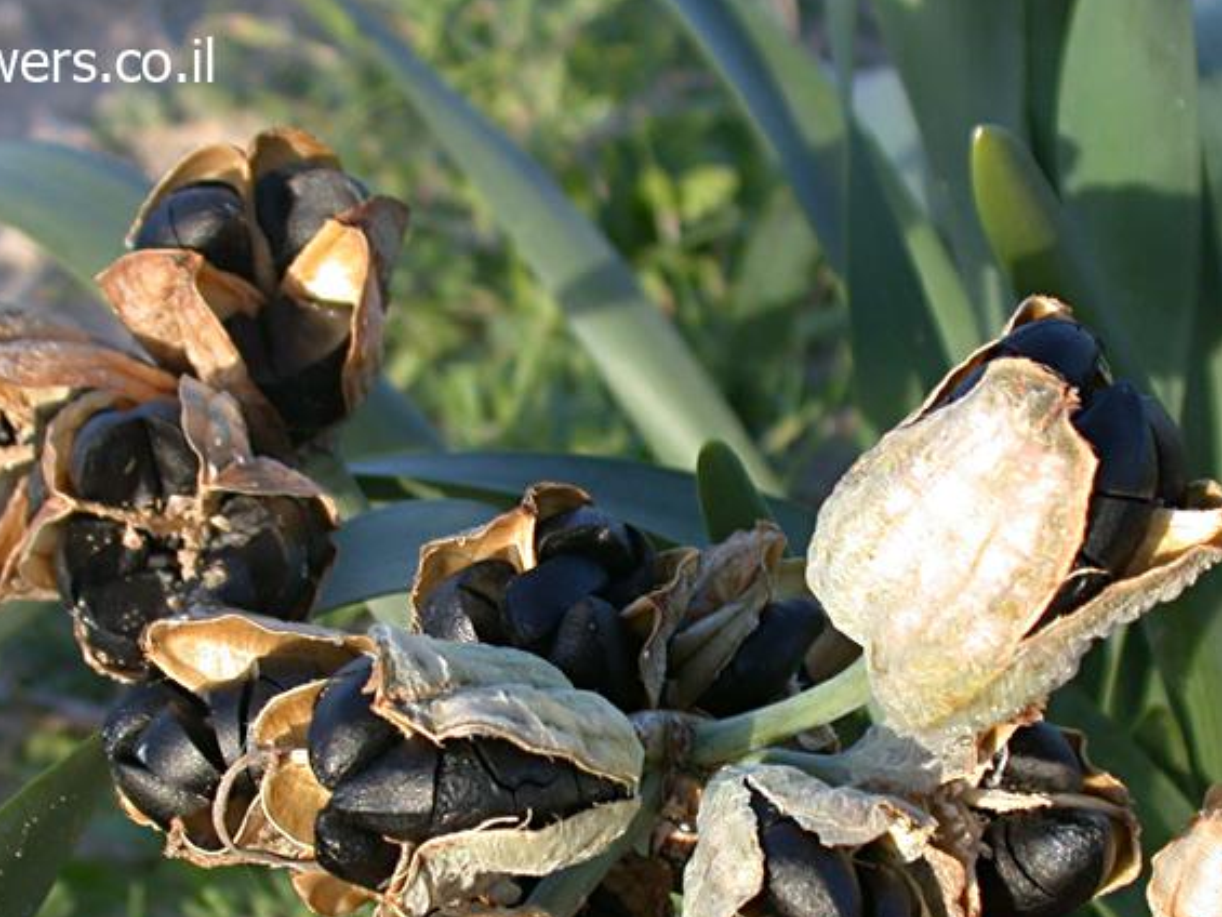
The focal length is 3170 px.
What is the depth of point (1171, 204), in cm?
37.0
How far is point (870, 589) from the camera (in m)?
0.261
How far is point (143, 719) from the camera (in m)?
0.294
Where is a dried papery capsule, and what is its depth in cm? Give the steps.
Pixel: (1006, 537)
Endpoints: (864, 649), (1158, 412)
Apparent size = √((1158 − 864)² + (649 − 412)²) = 378 px
Physical size ≈ 3.0 cm
Distance = focal length × physical size / apparent size = 3170 × 3.0 / 378 = 25.2 cm
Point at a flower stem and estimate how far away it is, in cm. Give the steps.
Pixel: (781, 719)
Endpoints: (691, 755), (870, 682)
Apparent size = √((870 − 691)² + (755 − 682)²) = 193 px
Physical size ≈ 1.7 cm
Distance = focal length × physical size / apparent size = 3170 × 1.7 / 193 = 27.9 cm
